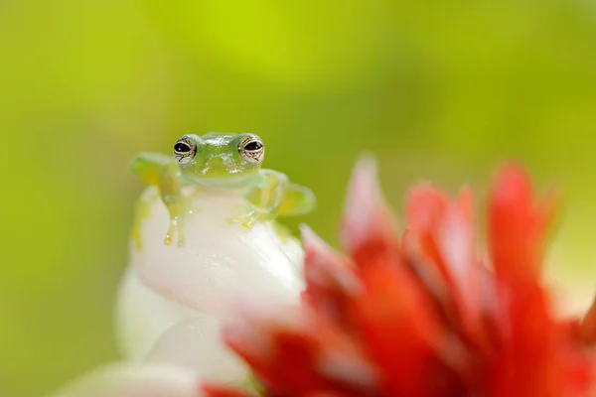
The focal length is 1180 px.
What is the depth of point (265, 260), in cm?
11.4
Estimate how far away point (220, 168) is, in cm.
12.7
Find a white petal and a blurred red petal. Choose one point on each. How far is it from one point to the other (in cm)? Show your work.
White petal: pixel (215, 255), depth ~ 11.5 cm
Blurred red petal: pixel (446, 251), depth ~ 9.4 cm
Gap in the image plane ~ 2.0 cm
Depth gap = 11.5 - 9.4 = 2.1 cm
Straight-line distance = sqrt(gap in the image plane**2 + depth gap**2) = sqrt(2.0**2 + 2.1**2) = 2.9 cm
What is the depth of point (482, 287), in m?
0.093
